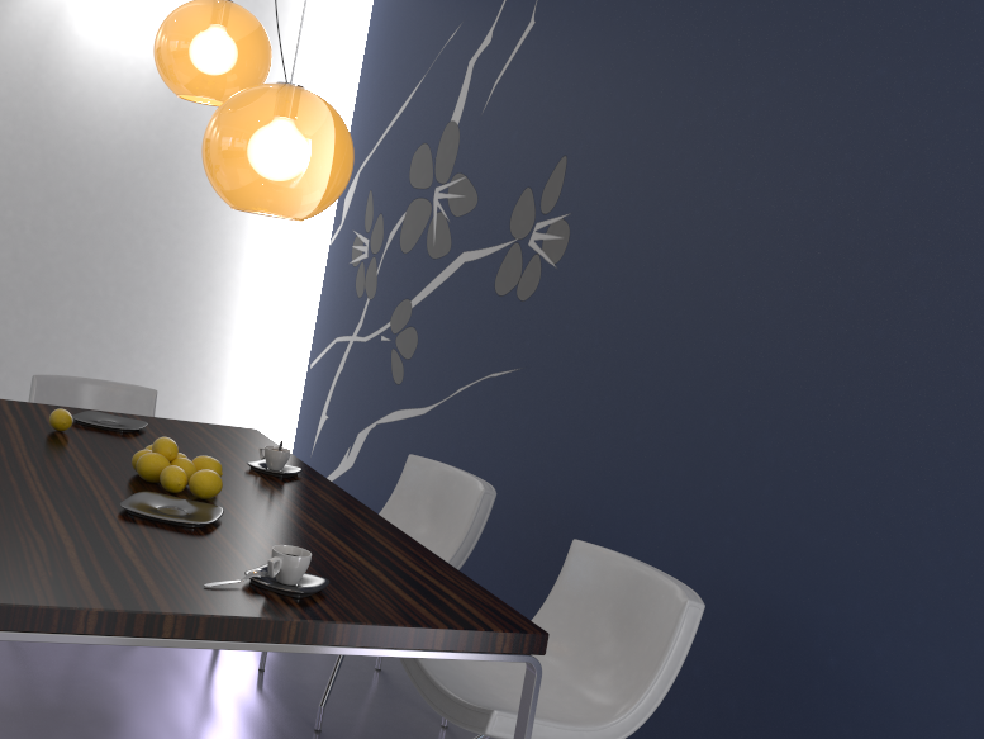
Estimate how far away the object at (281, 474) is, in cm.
343.5
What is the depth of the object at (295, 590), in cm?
228.1
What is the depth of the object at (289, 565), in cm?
227.1
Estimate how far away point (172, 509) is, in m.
2.686
